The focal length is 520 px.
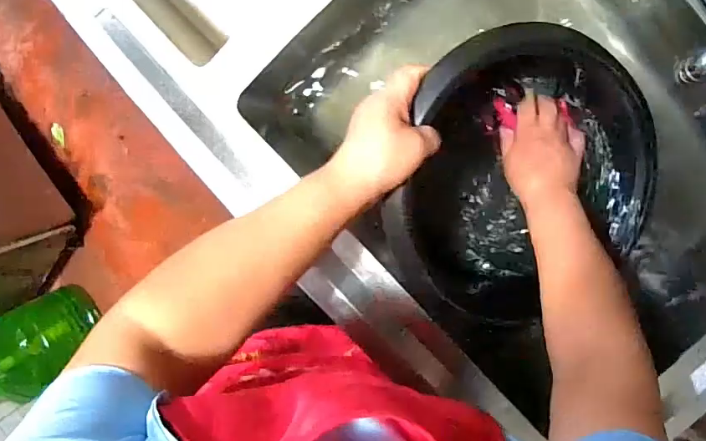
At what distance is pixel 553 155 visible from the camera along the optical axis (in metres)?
0.501

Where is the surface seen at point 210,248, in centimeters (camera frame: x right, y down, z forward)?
(-9.1, 1.7, 32.1)

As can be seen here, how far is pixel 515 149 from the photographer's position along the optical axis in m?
0.524

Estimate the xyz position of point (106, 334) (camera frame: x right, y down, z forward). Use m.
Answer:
(-0.152, 0.065, 0.282)

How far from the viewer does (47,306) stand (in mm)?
1265

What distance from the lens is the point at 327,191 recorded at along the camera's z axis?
36.9 centimetres

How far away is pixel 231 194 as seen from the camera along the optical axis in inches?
19.83

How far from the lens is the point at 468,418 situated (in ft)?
0.932

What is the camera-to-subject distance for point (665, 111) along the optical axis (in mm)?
522

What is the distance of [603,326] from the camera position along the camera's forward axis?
0.346 meters

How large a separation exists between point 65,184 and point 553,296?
1.393 meters

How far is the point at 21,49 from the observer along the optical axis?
133.8 cm

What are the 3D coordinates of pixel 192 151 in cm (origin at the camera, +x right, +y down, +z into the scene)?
(-16.2, -7.2, 50.0)

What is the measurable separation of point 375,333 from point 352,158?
0.186m
